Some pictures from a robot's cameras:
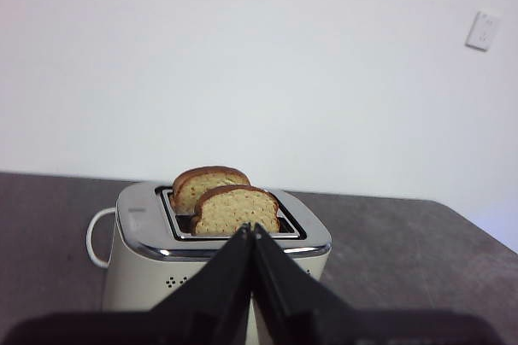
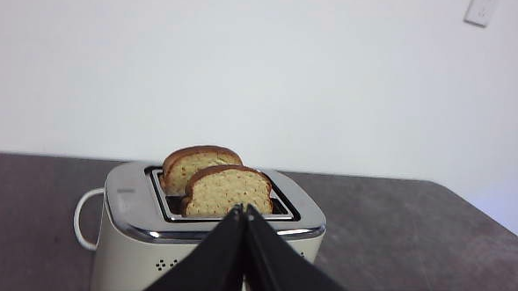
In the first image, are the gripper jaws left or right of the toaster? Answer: Right
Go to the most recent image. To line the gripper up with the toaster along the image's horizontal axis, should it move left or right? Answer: Left
